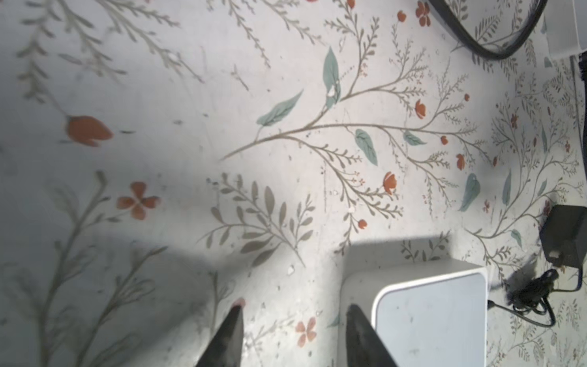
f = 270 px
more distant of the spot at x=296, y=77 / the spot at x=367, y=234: spot at x=367, y=234
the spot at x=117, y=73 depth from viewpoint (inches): 3.5
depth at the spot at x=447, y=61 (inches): 7.3
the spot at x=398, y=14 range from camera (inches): 6.3
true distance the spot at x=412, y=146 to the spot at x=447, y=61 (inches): 2.8
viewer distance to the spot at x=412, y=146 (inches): 6.6
